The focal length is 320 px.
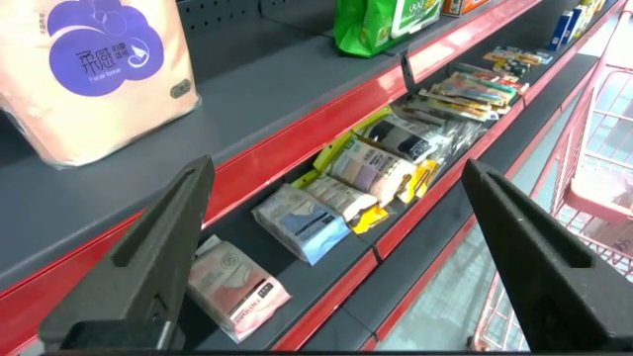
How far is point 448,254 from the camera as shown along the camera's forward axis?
3.746 feet

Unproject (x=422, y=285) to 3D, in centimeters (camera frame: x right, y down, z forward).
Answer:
(35.7, 32.9, 106.5)

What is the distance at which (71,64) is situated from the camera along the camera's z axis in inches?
9.53

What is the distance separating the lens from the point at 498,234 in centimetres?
10.2

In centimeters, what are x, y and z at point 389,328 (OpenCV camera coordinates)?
(22.7, 43.5, 98.2)

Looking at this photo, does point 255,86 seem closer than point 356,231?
Yes

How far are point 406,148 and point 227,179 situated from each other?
59.4 cm

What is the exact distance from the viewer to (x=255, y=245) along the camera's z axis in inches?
27.72

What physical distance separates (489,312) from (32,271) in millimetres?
1161

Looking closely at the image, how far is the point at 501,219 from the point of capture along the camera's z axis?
0.101 metres

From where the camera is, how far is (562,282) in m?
0.075

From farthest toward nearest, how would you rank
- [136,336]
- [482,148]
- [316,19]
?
[482,148]
[316,19]
[136,336]

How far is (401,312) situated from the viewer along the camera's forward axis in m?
1.005

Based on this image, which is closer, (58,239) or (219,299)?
(58,239)

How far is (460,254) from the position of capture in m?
1.230

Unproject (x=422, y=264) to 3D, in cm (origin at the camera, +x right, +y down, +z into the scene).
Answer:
(36.0, 26.2, 107.3)

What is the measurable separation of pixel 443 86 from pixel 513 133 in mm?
662

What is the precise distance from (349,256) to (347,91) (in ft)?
1.358

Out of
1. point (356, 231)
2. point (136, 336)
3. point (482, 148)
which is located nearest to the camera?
point (136, 336)

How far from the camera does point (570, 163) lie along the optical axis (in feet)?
2.112

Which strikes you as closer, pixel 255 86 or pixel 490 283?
pixel 255 86

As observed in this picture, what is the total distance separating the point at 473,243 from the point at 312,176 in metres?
0.792

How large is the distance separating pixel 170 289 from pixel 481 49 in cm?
156.0
